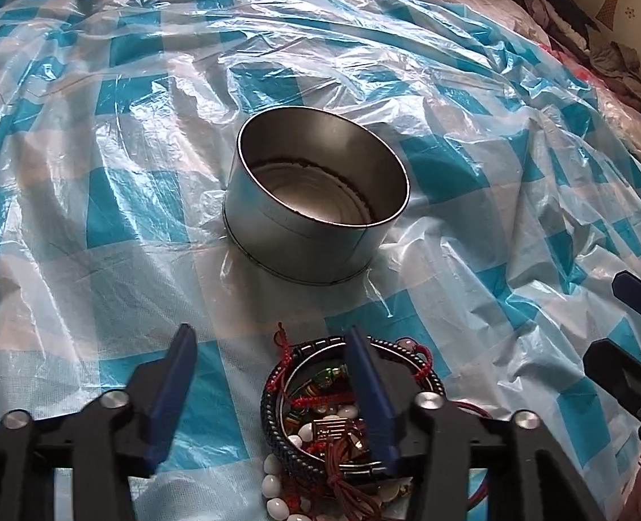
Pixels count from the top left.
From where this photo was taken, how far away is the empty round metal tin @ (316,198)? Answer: From the look of it, the empty round metal tin @ (316,198) is 8.8 inches from the camera.
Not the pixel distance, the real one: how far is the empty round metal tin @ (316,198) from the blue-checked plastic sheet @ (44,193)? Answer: distance from the empty round metal tin @ (316,198) to the blue-checked plastic sheet @ (44,193) is roughly 6.7 inches
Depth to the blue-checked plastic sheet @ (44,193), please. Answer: The camera sees the blue-checked plastic sheet @ (44,193) at a depth of 6.0 inches.
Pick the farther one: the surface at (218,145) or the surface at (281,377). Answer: In this photo, of the surface at (218,145) and the surface at (281,377), the more distant one is the surface at (218,145).
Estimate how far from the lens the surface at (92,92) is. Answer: From the lens, the surface at (92,92) is about 8.1 inches away.
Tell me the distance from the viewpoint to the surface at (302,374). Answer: The surface at (302,374) appears at a camera distance of 5.6 inches.
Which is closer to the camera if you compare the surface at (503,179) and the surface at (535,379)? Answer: Between the surface at (503,179) and the surface at (535,379), the one that comes first in depth is the surface at (535,379).
